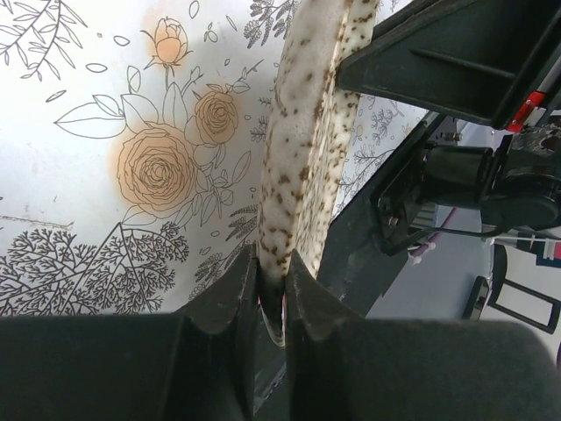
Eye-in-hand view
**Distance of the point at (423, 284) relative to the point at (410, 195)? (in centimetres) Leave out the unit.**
15.4

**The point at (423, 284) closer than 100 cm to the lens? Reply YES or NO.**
YES

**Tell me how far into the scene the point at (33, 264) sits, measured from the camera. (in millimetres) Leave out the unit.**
126

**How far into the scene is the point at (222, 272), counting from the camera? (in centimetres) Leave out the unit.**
19.3

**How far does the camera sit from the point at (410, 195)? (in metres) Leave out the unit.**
0.350

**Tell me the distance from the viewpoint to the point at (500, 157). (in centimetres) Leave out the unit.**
30.7

